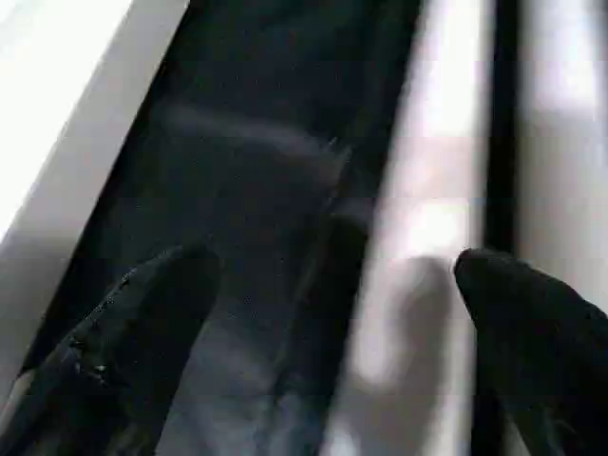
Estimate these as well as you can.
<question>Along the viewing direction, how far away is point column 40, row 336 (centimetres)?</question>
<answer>about 13.0 centimetres</answer>
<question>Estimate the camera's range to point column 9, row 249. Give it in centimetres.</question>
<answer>about 12.0 centimetres</answer>
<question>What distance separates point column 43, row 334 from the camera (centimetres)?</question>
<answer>about 13.0 centimetres</answer>
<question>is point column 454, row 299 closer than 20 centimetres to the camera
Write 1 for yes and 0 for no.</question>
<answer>1</answer>
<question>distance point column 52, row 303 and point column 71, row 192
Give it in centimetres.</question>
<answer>about 4.2 centimetres</answer>
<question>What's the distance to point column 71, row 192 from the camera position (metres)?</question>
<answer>about 0.141 metres</answer>
